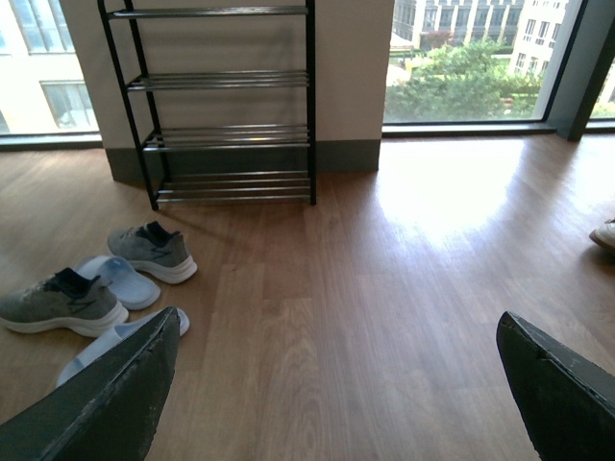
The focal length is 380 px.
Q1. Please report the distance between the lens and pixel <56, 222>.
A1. ~1111 millimetres

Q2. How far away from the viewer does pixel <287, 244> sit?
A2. ~1014 millimetres

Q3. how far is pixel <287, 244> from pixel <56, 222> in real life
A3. ~694 millimetres

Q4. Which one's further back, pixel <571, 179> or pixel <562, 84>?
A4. Pixel <562, 84>

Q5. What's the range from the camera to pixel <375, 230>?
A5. ~1067 millimetres

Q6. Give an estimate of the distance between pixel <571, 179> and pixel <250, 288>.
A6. ~1218 millimetres

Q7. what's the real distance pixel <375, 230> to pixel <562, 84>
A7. ~1179 millimetres

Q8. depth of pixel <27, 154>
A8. ~1550 millimetres

